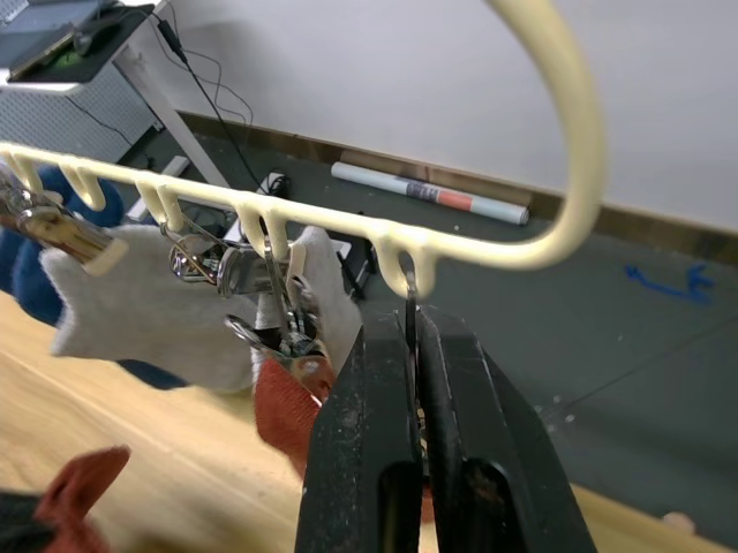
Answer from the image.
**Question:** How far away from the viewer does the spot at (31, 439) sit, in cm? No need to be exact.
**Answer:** approx. 40 cm

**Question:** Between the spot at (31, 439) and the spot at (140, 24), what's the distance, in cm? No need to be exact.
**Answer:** approx. 84 cm

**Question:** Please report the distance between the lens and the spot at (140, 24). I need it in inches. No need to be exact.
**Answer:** approx. 35 in

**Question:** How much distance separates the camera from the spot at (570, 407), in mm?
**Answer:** approx. 913 mm

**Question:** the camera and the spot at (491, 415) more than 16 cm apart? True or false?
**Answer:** false

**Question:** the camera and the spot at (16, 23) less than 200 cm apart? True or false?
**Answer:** true

